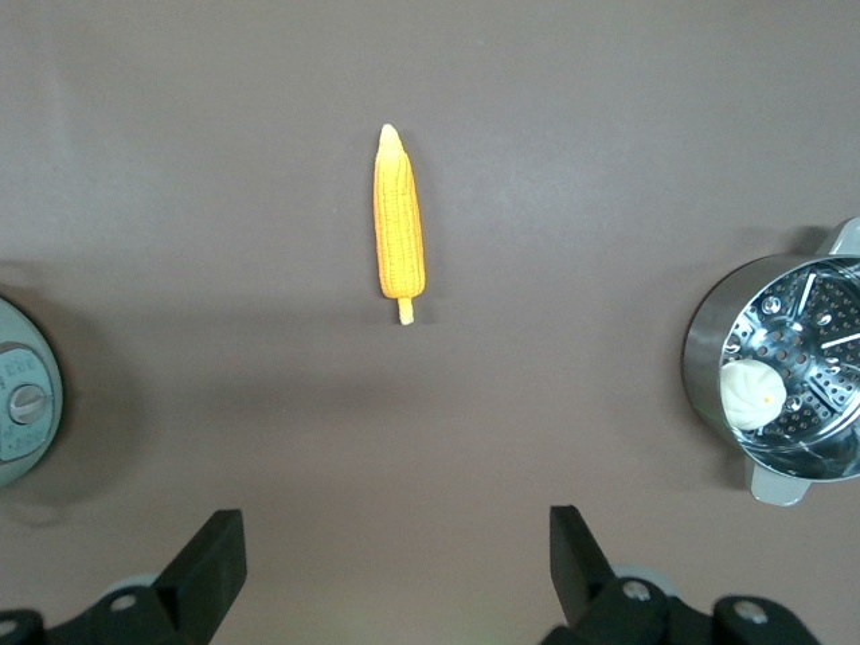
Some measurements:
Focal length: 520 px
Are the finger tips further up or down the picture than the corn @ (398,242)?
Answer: down
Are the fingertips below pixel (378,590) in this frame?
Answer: no
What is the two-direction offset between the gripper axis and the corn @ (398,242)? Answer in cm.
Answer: 2.2 centimeters left; 10.0 centimeters up
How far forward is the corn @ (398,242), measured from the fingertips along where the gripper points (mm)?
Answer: about 387 millimeters
